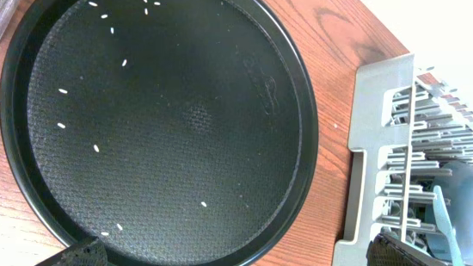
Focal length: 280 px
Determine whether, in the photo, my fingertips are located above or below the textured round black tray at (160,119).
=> In the photo, the fingertips are below the textured round black tray at (160,119).
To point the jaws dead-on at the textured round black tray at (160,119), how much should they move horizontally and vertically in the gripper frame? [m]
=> Move the gripper 0.083 meters left and 0.029 meters down.
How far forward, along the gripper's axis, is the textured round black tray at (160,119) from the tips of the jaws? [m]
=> Roughly 0.214 meters ahead of the tips.
